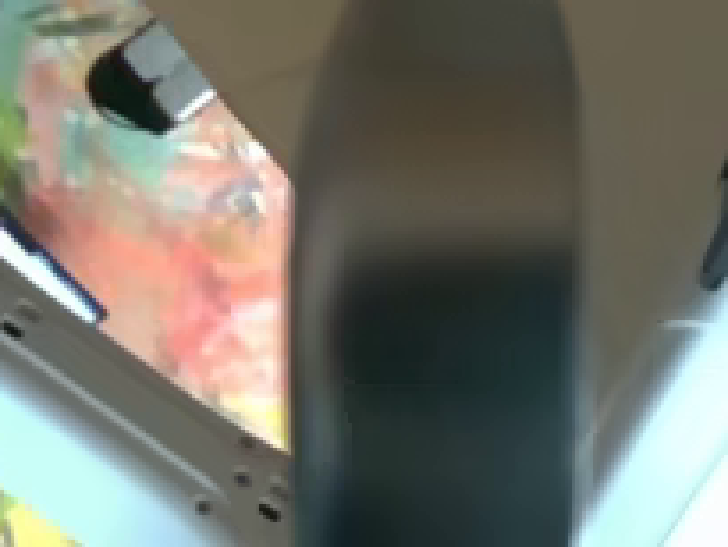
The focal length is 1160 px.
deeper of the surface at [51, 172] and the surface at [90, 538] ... the surface at [51, 172]
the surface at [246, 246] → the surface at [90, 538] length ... 2.04 meters
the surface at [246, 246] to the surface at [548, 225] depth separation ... 2.36 meters
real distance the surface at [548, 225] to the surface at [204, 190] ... 2.34 meters
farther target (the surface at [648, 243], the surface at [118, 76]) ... the surface at [118, 76]
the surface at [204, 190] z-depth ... 2.36 meters
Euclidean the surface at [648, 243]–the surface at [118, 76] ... 0.76 meters
